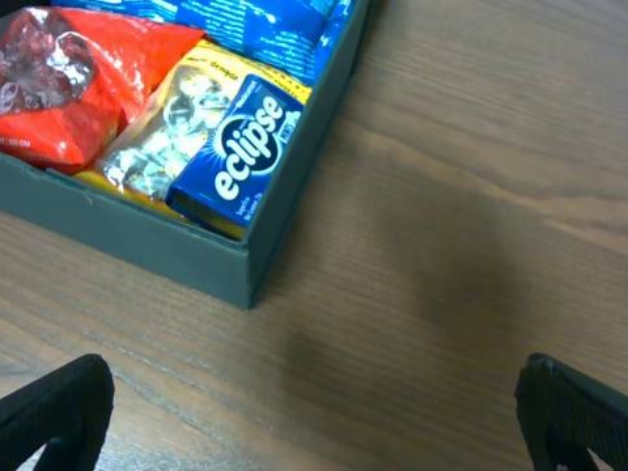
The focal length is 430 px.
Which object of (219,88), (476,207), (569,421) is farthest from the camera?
(476,207)

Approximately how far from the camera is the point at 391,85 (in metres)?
0.292

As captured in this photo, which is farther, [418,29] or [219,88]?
[418,29]

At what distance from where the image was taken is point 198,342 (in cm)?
20.5

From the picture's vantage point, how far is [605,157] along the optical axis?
0.291m

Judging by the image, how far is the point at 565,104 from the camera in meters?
0.308

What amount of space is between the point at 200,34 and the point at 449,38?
0.622 ft

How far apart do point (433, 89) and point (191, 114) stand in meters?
0.171

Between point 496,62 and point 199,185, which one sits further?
point 496,62

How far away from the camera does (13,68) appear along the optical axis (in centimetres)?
20.4

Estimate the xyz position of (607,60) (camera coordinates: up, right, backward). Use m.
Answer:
(0.139, 0.233, -0.335)

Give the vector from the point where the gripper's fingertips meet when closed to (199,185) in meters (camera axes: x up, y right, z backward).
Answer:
(0.054, -0.044, -0.073)

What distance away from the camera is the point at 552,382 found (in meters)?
0.084

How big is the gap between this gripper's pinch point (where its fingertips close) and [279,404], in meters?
0.113

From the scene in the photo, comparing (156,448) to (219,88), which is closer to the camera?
(156,448)

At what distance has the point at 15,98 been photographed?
0.192 metres

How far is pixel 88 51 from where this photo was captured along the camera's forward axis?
8.55 inches

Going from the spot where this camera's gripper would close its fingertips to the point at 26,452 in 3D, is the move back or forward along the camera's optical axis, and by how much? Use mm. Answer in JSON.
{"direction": "back", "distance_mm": 27}

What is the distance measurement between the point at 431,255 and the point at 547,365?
6.19 inches

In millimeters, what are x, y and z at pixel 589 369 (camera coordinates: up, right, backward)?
(-71, 146, -225)

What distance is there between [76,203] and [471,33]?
0.306 metres

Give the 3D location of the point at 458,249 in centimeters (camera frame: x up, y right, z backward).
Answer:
(-0.8, 8.3, -24.5)

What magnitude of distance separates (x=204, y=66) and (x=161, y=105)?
0.031 m

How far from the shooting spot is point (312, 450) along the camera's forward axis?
19.2 centimetres

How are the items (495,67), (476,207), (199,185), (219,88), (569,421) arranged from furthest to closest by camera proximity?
1. (495,67)
2. (476,207)
3. (219,88)
4. (199,185)
5. (569,421)

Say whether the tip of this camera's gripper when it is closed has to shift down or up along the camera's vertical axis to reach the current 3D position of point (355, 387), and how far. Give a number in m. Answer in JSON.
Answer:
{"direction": "down", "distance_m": 0.039}

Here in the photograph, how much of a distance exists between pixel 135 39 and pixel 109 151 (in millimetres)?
66
